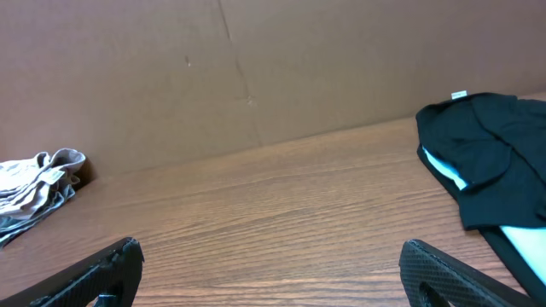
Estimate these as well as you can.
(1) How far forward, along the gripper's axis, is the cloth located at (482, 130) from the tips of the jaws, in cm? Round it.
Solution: Around 30cm forward.
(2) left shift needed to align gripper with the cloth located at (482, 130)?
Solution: no
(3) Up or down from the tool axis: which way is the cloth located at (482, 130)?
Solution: Move the gripper down.
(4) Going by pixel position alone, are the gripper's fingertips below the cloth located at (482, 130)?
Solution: Yes.
